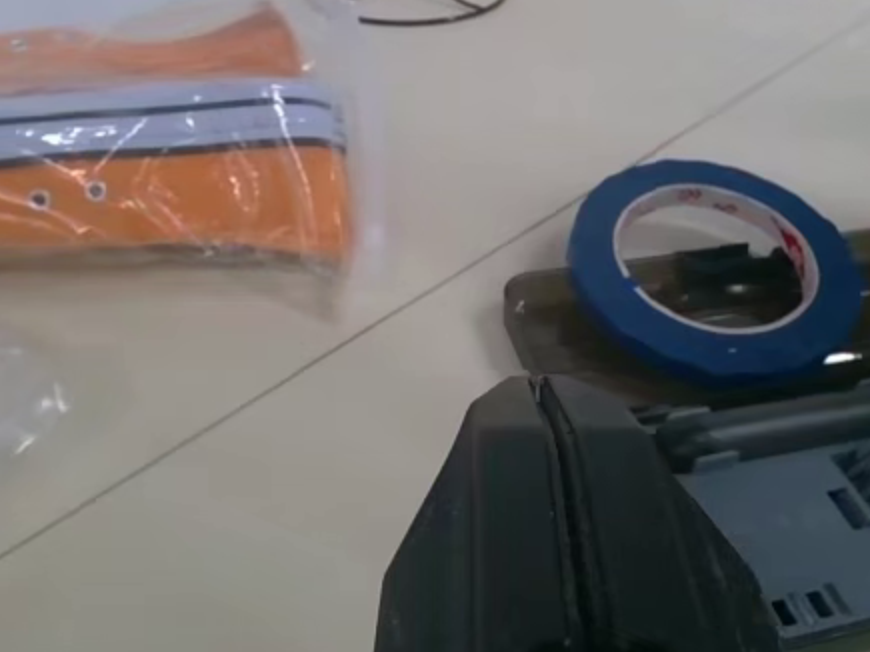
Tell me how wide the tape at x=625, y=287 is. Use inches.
About 4 in.
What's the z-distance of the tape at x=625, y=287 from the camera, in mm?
About 291 mm.
